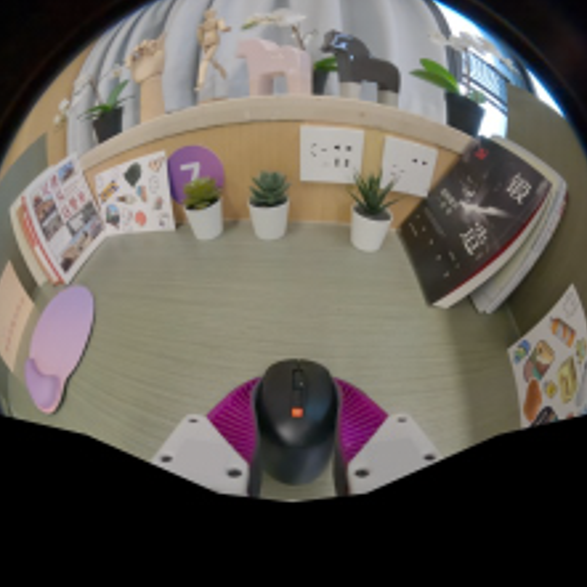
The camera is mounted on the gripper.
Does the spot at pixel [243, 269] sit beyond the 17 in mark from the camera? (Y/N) N.
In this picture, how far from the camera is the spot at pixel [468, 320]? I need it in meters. It's about 0.241 m away.
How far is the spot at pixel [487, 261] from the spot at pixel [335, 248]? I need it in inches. 8.4 in
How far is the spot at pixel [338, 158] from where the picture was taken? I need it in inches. I'd estimate 11.2 in.
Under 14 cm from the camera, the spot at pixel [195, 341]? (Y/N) N.
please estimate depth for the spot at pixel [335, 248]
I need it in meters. The camera is 0.331 m from the spot at pixel [335, 248].
